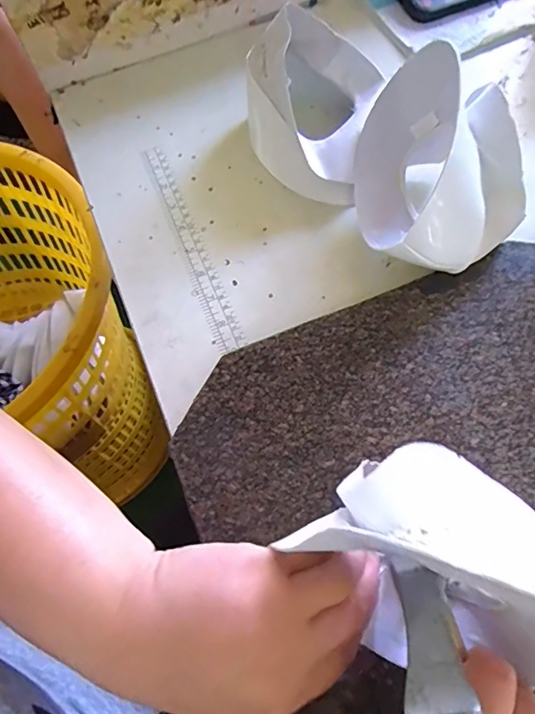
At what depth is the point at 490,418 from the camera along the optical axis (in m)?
0.310

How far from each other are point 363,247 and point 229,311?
0.399ft

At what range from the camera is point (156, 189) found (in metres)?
0.437

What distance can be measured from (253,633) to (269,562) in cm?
2.8

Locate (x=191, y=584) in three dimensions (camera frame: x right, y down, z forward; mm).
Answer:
(-32, 96, 201)

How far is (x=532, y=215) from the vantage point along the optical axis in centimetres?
39.6

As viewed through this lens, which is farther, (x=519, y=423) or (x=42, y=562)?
(x=519, y=423)

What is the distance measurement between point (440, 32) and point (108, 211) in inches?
14.68

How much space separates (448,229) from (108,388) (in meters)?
0.546

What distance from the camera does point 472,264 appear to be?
13.95 inches

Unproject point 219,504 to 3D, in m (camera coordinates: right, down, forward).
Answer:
(-0.030, 0.093, 0.302)

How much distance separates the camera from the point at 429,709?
140mm

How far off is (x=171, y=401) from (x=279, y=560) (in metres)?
0.170

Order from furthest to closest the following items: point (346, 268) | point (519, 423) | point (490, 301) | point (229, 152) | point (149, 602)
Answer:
point (229, 152) → point (346, 268) → point (490, 301) → point (519, 423) → point (149, 602)

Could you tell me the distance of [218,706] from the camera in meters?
0.195

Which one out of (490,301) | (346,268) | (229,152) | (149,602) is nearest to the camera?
(149,602)

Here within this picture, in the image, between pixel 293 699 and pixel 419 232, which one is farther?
pixel 419 232

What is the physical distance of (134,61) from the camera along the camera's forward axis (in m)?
0.513

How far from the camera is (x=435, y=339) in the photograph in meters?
0.337

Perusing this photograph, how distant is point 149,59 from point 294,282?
32.0 centimetres

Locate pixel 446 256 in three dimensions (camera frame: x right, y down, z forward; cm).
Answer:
(12.4, -6.9, 33.5)

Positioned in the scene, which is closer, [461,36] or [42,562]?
[42,562]

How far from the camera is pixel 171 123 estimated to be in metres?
0.472
